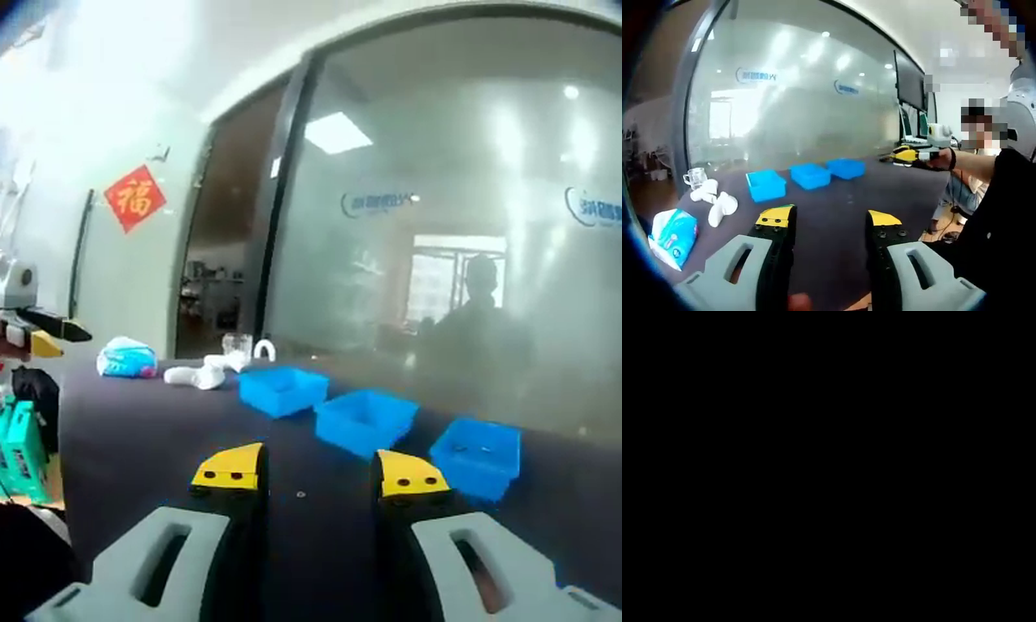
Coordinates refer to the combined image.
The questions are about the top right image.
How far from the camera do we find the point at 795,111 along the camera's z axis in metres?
0.753

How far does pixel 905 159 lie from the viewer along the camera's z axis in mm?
342

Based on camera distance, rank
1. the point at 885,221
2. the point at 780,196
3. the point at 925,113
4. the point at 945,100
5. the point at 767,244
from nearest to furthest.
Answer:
the point at 767,244, the point at 885,221, the point at 780,196, the point at 925,113, the point at 945,100

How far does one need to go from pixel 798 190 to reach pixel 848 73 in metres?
0.910

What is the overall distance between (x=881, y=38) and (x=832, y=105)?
1.236 metres

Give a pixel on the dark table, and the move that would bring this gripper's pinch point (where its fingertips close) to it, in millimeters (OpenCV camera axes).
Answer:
(835,194), offset (12, 95, 317)

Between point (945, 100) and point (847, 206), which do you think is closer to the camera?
point (847, 206)

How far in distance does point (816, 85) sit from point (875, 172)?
0.629 metres

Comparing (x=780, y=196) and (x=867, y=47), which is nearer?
(x=780, y=196)

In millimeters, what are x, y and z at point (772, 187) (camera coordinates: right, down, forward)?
(-184, 112, 380)

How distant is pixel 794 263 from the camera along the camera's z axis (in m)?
0.162

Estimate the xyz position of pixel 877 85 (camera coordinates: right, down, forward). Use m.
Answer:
(0.435, -0.627, 1.174)

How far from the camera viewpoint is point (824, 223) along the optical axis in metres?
0.283

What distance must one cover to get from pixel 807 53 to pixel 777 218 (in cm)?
94.8

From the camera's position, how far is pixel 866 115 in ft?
3.650

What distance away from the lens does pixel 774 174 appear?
497mm

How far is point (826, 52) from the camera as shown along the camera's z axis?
2.631 feet

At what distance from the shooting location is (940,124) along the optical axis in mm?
306
